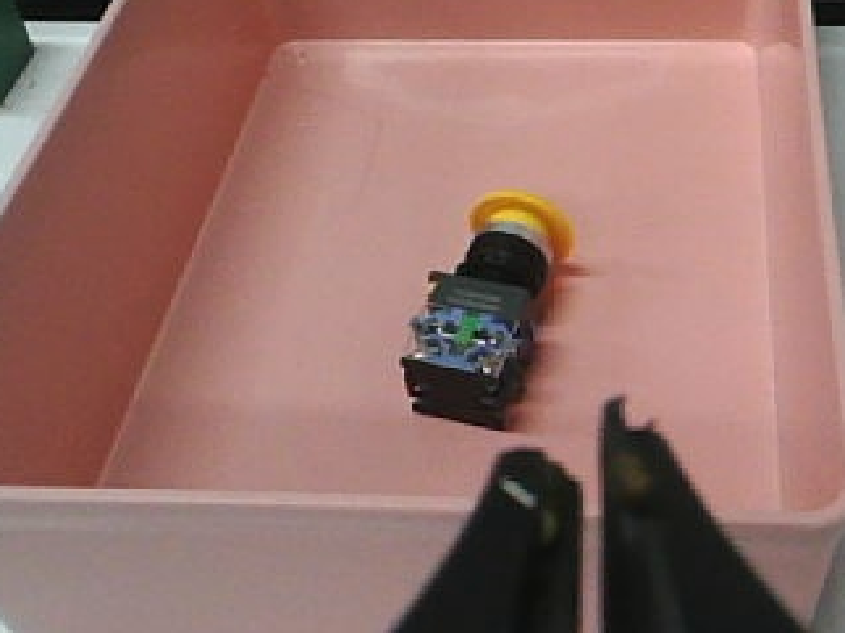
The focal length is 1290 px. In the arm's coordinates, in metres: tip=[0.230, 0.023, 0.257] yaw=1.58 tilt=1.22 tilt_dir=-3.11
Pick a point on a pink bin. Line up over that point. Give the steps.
Pink bin: at (145, 432)
Going straight down, the gripper lands: below the image
Offset right in the image ≈ -0.161 m
Offset up in the image ≈ 0.207 m
Image right, in the arm's axes = (cos(yaw), sin(yaw)) = (cos(1.58), sin(1.58)) = (-0.009, 1.000)
Image up, in the arm's axes = (-sin(yaw), cos(yaw)) = (-1.000, -0.009)
Move = offset right × image right + offset up × image up = -0.161 × (-0.009, 1.000) + 0.207 × (-1.000, -0.009) = (-0.206, -0.163) m
New position = tip + move = (0.230, 0.023) + (-0.206, -0.163) = (0.024, -0.140) m
Length of the move = √((-0.206)² + (-0.163)²) = 0.263 m
Lined up to begin with (within 0.02 m)? 0.263 ≥ 0.02, so no
